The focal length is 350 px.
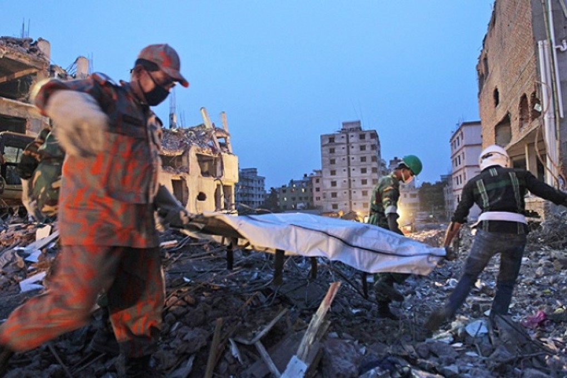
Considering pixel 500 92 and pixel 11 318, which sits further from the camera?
pixel 500 92

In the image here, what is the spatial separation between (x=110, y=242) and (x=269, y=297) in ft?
6.96

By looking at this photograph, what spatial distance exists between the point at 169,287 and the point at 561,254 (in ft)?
25.6

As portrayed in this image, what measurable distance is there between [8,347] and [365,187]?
193 feet

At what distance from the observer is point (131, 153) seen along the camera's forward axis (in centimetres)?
192

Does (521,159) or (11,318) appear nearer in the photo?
(11,318)

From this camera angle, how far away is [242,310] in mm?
3176

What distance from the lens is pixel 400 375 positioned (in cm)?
250

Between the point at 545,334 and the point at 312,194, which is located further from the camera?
the point at 312,194

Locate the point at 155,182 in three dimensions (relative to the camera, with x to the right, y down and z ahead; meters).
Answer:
(-0.78, -0.04, 2.12)

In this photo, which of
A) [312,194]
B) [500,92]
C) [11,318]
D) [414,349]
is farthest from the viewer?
[312,194]

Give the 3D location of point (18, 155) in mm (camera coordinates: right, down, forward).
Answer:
(-10126, -1262, 13344)

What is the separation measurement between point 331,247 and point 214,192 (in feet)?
97.5

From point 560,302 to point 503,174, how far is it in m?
2.56

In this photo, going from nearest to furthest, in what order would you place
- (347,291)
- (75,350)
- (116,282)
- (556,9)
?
(116,282) → (75,350) → (347,291) → (556,9)

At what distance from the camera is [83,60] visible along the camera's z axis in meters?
27.1

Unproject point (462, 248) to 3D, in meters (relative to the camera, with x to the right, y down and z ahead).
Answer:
(5.52, 1.83, 10.80)

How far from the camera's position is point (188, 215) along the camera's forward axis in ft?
8.09

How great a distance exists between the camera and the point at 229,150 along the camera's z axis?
107ft

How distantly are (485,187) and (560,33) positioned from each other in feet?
35.1

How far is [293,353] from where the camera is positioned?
254 centimetres

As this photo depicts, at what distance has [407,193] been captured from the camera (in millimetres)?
70875

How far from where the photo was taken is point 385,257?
2654 millimetres
